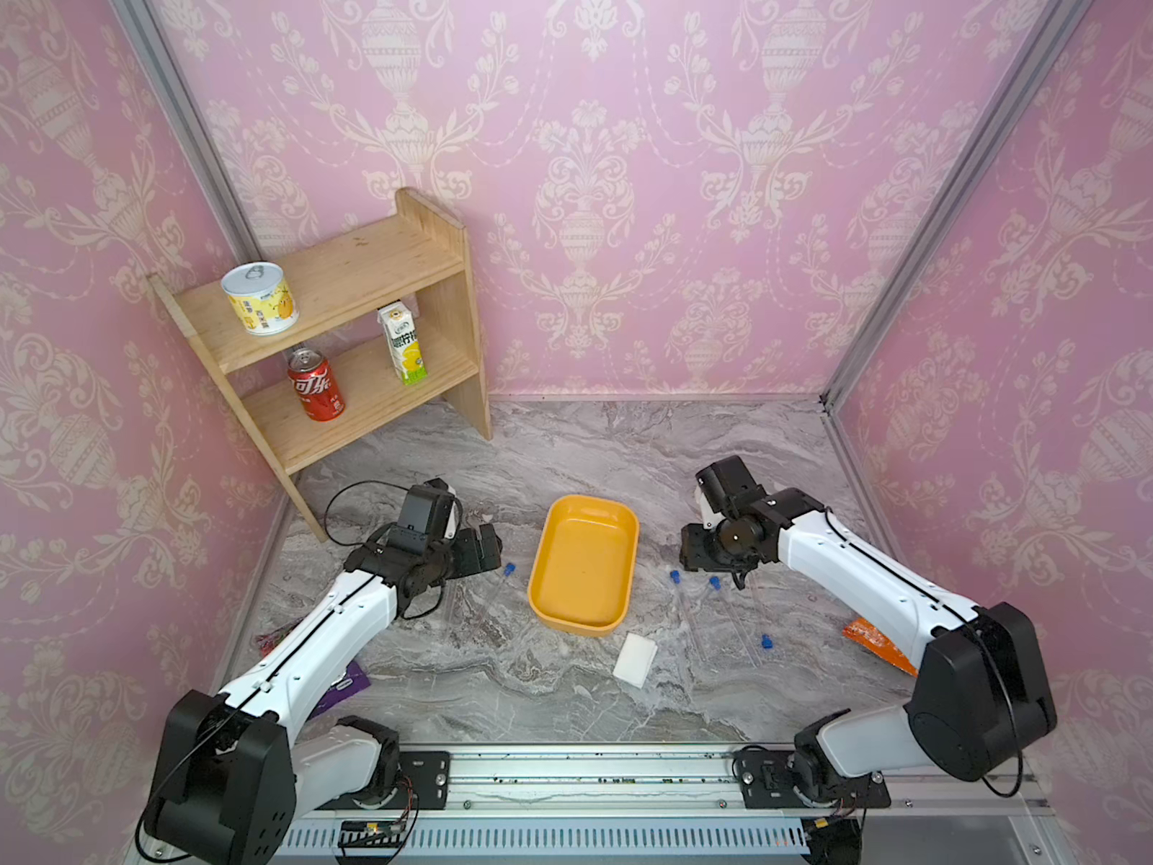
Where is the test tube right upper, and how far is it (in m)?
(715, 581), 0.947 m
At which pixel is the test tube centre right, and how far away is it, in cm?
(674, 576), 94.8 cm
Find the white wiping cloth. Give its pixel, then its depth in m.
(637, 655), 0.863 m
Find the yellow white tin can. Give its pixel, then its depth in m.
(260, 293), 0.675 m
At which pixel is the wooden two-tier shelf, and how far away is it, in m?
(311, 346), 1.156 m
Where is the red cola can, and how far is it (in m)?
(310, 371), 0.821 m
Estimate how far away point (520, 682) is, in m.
0.84
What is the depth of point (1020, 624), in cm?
43.8
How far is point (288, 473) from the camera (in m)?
0.85
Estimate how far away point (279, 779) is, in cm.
41.9
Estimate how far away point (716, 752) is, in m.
0.79
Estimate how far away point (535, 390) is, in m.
1.25
